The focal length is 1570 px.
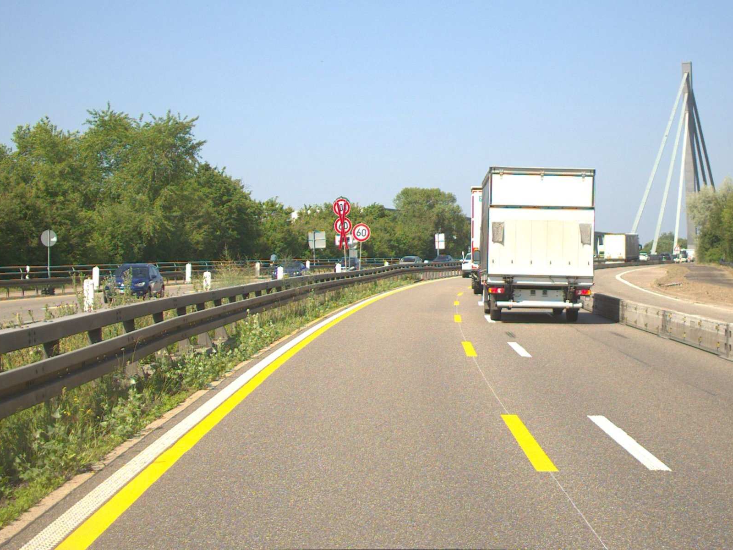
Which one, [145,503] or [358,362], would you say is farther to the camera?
[358,362]

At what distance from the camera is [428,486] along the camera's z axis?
33.4ft

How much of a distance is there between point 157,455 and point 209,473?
1.05 m

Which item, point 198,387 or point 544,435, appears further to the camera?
point 198,387

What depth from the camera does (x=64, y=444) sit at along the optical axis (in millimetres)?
10446

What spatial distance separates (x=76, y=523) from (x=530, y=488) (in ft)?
9.77

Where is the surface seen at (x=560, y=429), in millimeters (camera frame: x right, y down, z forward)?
(1664, 1320, 13465)

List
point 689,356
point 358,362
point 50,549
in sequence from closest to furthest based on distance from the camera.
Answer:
point 50,549 → point 358,362 → point 689,356

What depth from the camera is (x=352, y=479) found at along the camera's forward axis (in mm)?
10509

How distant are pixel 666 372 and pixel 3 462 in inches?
456

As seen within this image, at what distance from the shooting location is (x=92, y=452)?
34.8 ft

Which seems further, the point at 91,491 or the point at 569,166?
the point at 569,166

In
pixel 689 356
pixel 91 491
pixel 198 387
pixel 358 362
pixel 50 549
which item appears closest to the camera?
pixel 50 549

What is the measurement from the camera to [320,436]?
1281 cm

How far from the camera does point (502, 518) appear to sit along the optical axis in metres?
8.95

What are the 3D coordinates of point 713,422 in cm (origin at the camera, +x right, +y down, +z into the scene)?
(316, 133, 1424)

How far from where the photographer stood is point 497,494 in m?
9.85

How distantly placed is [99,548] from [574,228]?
25920 mm

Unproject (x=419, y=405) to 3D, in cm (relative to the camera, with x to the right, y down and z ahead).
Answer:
(53, 128, 1543)

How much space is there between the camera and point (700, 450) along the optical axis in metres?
12.2

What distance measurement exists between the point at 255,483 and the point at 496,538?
7.59 feet

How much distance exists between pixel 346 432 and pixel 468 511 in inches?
157

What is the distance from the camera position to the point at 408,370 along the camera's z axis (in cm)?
1981
